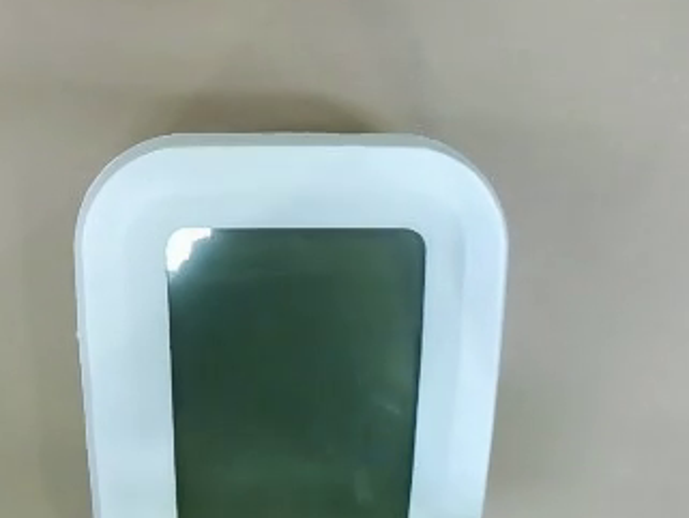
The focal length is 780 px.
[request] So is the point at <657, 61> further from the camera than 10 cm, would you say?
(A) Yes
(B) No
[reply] (A)
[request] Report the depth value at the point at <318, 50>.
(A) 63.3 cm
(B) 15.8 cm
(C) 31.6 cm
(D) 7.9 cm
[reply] (B)
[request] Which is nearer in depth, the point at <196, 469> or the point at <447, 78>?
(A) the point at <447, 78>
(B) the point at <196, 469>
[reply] (B)
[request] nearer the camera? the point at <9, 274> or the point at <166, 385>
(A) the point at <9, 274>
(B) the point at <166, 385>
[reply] (B)
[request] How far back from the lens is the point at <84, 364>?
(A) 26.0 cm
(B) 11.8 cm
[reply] (B)
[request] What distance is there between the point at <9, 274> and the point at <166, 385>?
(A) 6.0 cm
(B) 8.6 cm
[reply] (A)
